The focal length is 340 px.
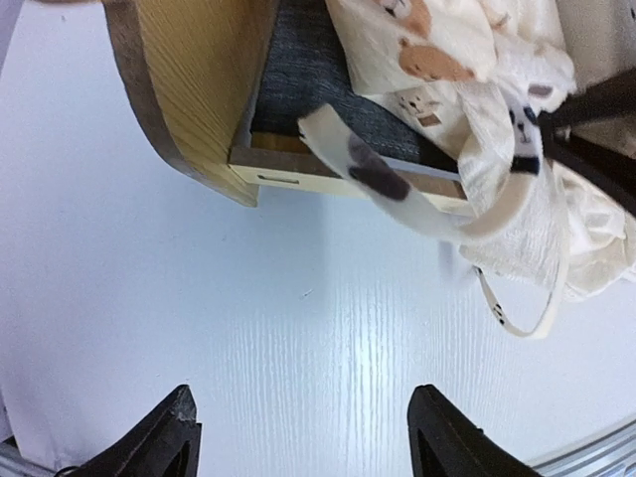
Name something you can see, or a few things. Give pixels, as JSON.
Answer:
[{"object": "cover tie strap", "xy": [534, 331]}]

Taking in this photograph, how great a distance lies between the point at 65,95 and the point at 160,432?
12.98 inches

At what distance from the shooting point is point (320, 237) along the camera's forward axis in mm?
249

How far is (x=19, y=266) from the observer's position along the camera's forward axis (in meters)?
0.250

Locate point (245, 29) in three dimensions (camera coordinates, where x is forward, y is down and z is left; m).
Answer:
(0.132, -0.092, 0.028)

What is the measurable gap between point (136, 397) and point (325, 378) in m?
0.168

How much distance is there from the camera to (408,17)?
0.097 metres

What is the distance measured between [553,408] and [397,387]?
182 mm

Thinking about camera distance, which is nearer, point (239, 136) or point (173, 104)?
point (173, 104)

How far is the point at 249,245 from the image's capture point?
0.818ft

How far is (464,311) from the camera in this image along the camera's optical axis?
0.816 feet

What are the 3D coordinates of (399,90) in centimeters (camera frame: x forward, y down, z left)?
(14.3, -6.6, -4.2)

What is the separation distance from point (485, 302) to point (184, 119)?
256 mm

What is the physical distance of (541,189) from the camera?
0.130m

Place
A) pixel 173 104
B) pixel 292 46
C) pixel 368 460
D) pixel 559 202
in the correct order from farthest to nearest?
pixel 368 460, pixel 292 46, pixel 559 202, pixel 173 104

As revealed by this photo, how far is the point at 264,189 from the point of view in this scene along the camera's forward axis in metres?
0.250

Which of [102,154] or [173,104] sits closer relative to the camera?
[173,104]

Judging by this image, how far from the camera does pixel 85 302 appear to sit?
24.9 centimetres
